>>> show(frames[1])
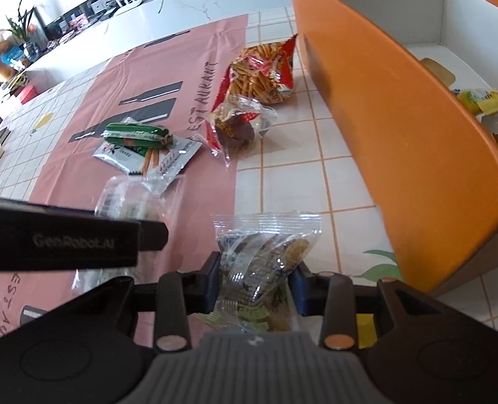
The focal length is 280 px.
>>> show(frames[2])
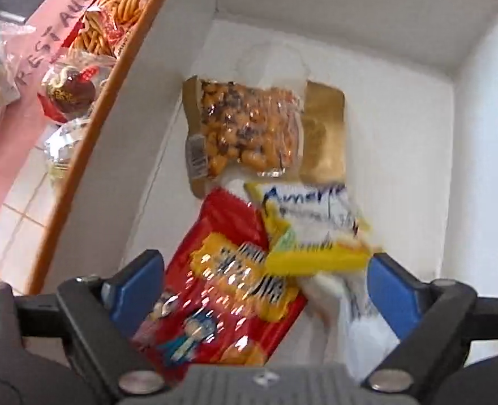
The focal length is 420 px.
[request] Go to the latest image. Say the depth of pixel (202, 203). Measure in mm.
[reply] 271 millimeters
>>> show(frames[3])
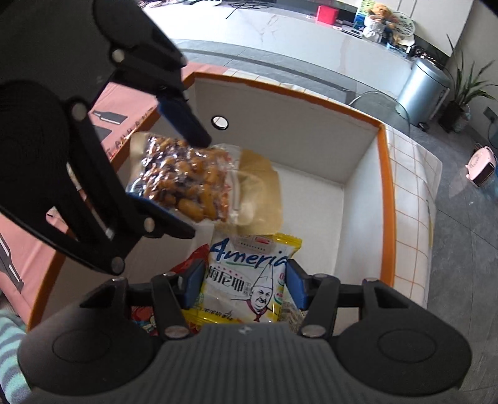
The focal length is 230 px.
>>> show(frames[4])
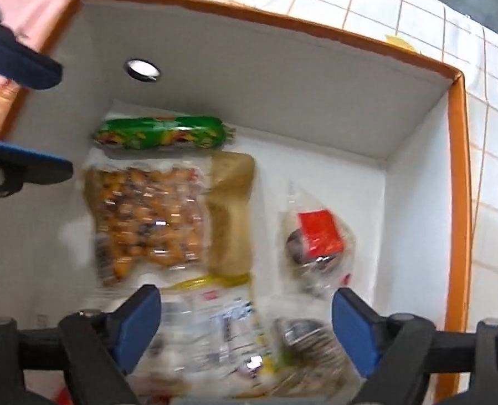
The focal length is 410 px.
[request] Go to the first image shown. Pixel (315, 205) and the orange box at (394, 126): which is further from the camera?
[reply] Pixel (315, 205)
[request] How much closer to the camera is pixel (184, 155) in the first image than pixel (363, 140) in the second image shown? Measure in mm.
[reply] 48 millimeters
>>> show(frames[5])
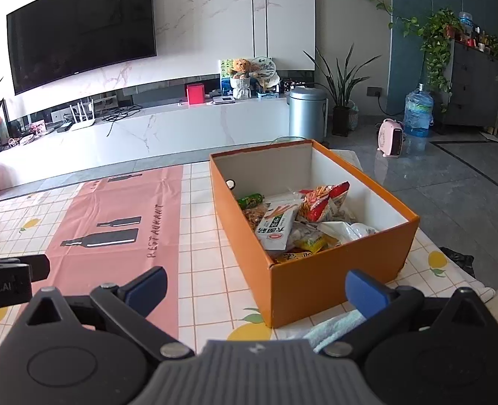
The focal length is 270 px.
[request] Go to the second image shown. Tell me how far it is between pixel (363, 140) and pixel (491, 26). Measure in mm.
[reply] 130 millimeters
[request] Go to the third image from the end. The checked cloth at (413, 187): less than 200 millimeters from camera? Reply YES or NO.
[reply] NO
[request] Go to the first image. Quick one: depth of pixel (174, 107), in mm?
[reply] 313 millimeters
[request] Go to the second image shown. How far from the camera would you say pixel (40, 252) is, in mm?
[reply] 152 millimeters
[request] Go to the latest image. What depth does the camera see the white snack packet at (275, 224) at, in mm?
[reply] 439 millimeters
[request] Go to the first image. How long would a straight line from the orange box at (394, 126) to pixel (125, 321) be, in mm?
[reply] 140 millimeters
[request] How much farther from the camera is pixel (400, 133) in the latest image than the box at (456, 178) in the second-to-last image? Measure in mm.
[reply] 1451 millimeters
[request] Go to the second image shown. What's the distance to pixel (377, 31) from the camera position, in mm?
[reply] 297 millimeters
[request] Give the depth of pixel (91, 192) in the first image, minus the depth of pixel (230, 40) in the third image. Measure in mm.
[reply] -1130 millimeters
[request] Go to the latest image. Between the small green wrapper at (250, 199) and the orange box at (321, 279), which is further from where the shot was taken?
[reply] The small green wrapper
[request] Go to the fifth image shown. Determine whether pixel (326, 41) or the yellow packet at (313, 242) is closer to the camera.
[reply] The yellow packet at (313, 242)
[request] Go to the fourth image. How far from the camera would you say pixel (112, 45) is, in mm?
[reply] 229 millimeters
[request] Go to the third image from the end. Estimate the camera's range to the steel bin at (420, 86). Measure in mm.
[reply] 931 millimeters
